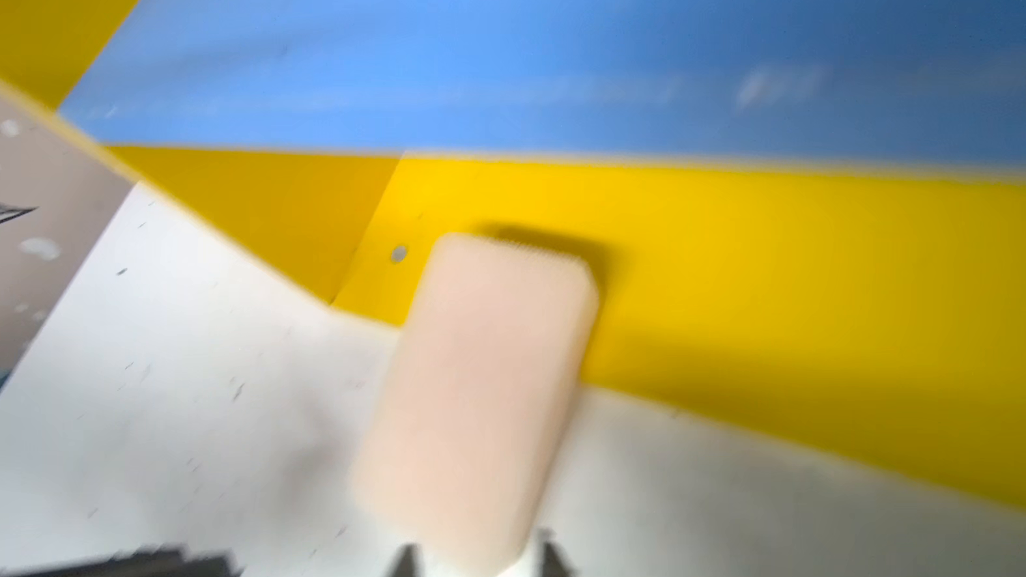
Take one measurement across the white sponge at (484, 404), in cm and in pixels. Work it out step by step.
Real span ≈ 7.4 cm
Edges: (388, 373), (561, 430)
Span in pixels = √((561 - 388)² + (430 - 373)²) = 182 px
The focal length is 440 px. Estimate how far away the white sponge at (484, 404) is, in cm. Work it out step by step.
Depth = focal length · real span / span in pixels = 440 · 7.4 / 182 = 17.9 cm
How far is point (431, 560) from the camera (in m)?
0.181
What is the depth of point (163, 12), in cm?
13.3
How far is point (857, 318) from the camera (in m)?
0.146
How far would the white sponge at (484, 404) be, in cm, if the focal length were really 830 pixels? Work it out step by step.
Depth = focal length · real span / span in pixels = 830 · 7.4 / 182 = 33.7 cm
